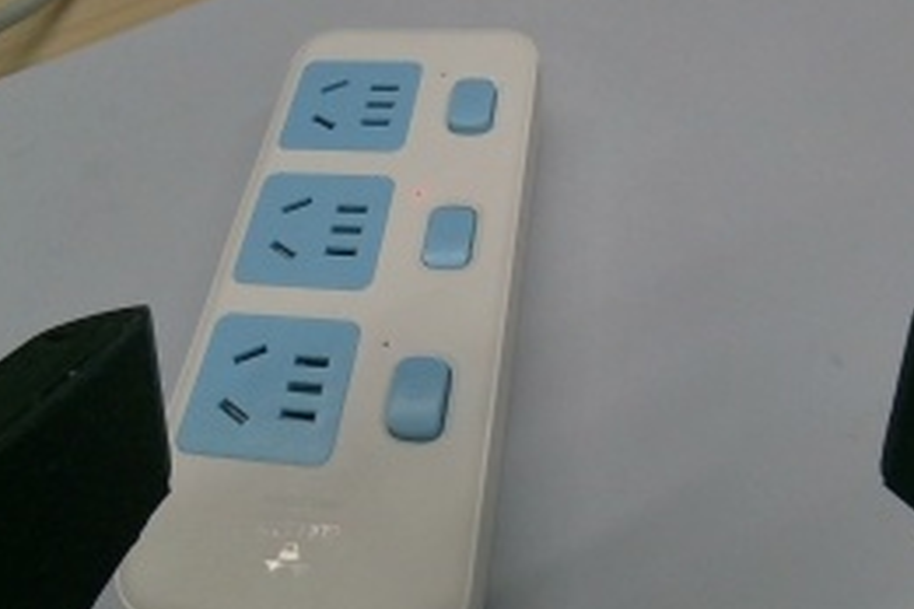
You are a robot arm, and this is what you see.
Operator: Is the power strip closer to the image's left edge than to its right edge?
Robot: Yes
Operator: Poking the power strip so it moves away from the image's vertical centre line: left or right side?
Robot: Right
